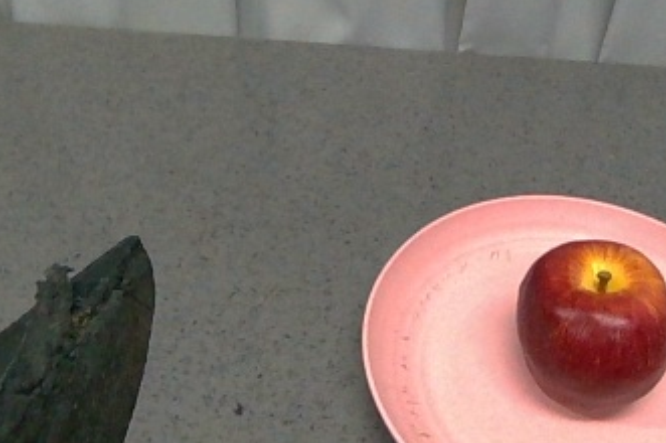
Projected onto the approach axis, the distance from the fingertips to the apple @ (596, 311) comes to 197 mm.
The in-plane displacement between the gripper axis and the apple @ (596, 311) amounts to 78 mm to the right and 196 mm down.
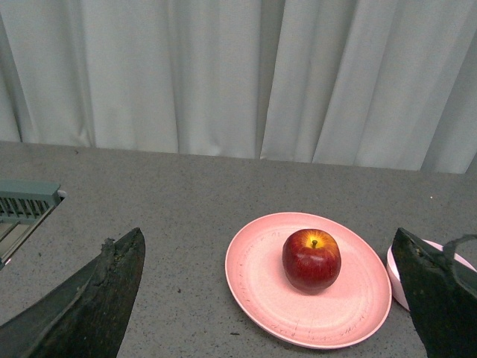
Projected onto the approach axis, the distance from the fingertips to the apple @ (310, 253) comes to 199 mm.
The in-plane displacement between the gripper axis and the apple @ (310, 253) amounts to 80 mm to the right and 196 mm down.
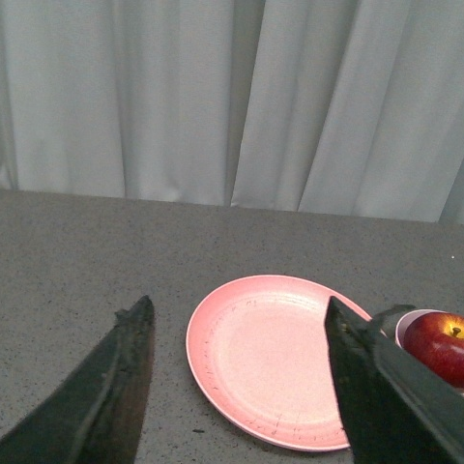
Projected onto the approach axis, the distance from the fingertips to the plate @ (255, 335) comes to 254 mm.
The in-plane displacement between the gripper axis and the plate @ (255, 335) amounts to 57 mm to the right and 258 mm down.
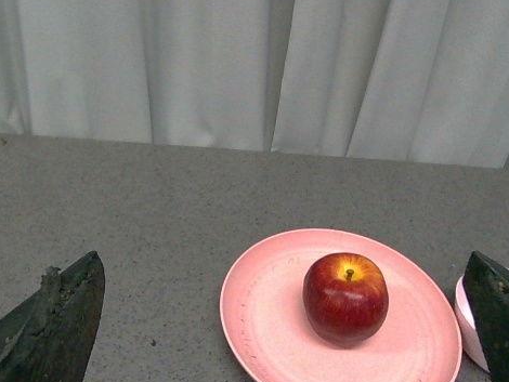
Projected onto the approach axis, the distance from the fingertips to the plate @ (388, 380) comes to 163 mm.
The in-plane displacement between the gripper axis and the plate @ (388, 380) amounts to 121 mm to the right and 270 mm down.
